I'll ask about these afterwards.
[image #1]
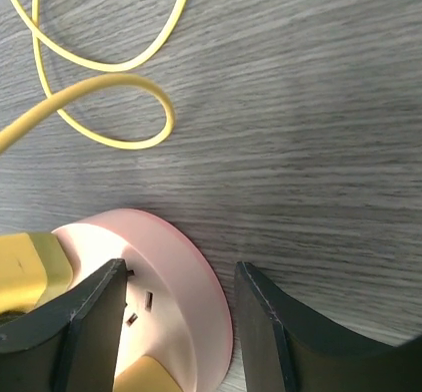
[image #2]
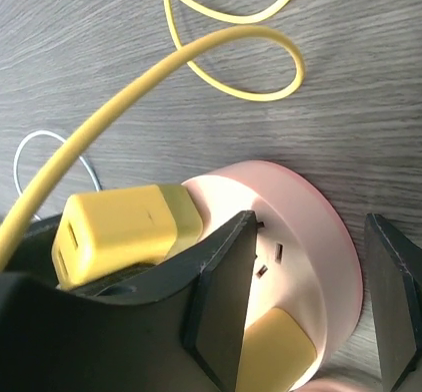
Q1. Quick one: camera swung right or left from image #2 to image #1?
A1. right

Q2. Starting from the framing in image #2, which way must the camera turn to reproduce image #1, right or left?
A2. right

